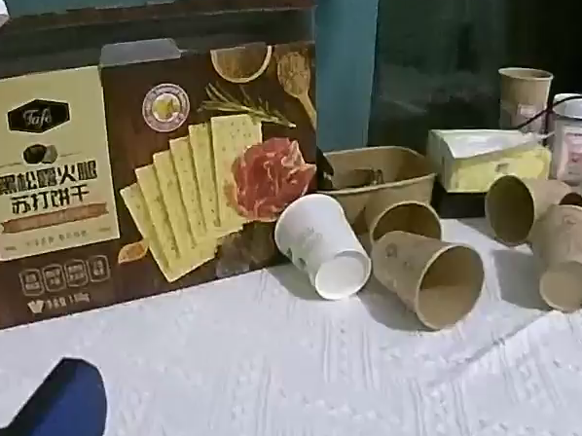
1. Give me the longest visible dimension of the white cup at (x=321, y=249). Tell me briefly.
10.2 cm, roughly.
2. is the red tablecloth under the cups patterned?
the tablecloth is white rather than red, and it does have a textured pattern.
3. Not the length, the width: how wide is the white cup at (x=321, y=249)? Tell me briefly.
6.0 cm
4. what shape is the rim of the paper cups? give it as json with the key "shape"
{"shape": "circle"}
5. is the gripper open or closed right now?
can't tell, since only one dark blue tip that may be part of it shows at the bottom left.
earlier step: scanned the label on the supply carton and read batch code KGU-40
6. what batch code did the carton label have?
it was KGU-40
